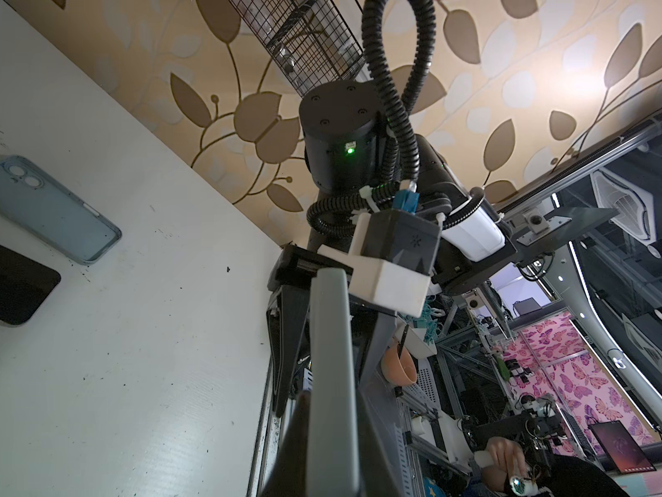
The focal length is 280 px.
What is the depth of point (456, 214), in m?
0.29
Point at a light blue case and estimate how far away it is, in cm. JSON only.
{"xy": [8, 183], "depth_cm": 34.3}
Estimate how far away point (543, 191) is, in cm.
71.2
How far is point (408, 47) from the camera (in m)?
0.55
